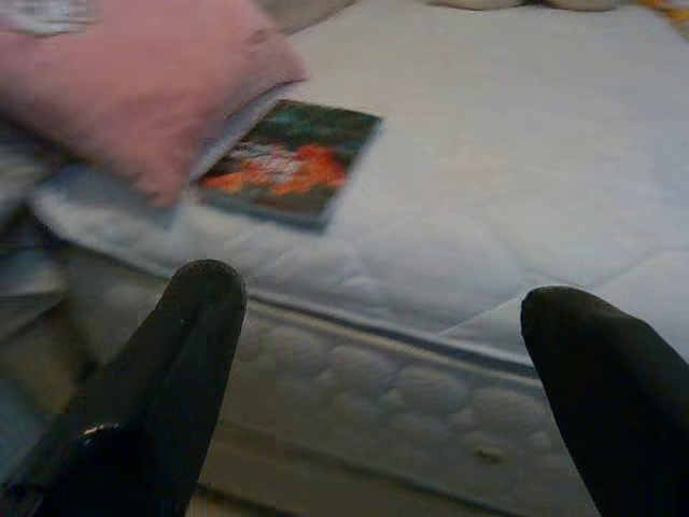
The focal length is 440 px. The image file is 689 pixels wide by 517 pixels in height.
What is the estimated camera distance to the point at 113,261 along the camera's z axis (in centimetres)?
45.7

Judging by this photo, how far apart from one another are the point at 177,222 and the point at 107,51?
17.2 centimetres

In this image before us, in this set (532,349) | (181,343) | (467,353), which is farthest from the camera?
(467,353)

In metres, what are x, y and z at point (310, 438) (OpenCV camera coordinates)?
(-0.044, 0.214, 0.521)

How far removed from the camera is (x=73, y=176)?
0.458 m

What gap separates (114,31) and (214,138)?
0.134 m

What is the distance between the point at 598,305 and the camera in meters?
0.085

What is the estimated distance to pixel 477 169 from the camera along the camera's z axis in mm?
468

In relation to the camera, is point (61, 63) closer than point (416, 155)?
Yes

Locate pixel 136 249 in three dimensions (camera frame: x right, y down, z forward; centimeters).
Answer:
(-21.6, -1.0, 44.5)

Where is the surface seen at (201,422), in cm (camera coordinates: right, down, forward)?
(-2.5, 2.8, 7.4)

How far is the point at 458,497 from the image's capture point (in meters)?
0.489

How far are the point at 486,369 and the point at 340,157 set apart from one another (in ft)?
0.856

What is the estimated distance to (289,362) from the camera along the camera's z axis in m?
0.451

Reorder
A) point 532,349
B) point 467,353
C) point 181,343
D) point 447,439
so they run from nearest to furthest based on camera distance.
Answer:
point 181,343, point 532,349, point 467,353, point 447,439

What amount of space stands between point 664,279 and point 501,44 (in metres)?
0.652

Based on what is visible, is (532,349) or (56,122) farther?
(56,122)

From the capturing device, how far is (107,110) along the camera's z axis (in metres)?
0.394

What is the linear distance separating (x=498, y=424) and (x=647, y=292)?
168 millimetres

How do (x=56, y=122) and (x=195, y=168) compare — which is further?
(x=195, y=168)

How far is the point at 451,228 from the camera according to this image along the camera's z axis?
40.2cm

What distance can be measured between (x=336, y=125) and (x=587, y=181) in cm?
28.2

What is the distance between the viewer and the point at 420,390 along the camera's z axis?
41.3cm
